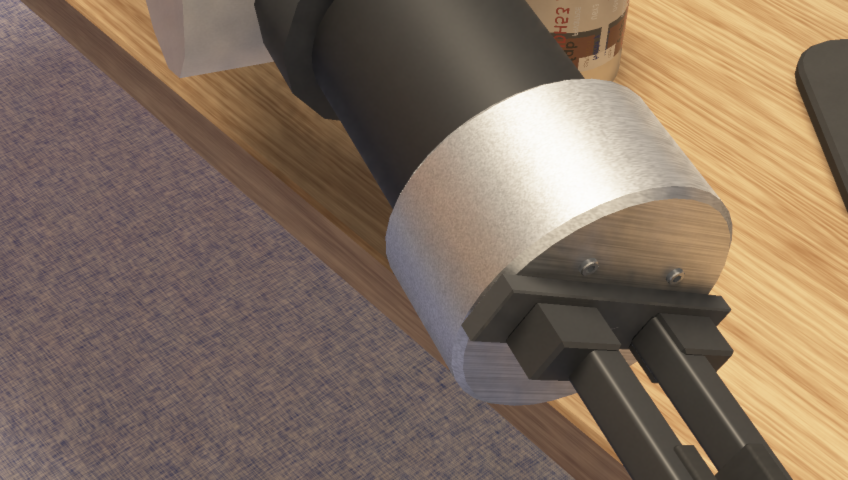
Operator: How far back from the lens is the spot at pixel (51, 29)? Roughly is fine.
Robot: 2.06 meters.
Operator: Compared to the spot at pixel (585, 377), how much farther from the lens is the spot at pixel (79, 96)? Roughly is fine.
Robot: Looks like 1.61 meters.
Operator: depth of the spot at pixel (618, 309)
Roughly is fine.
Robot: Maybe 0.35 meters.
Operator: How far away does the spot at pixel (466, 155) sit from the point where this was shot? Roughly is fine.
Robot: 0.35 meters.
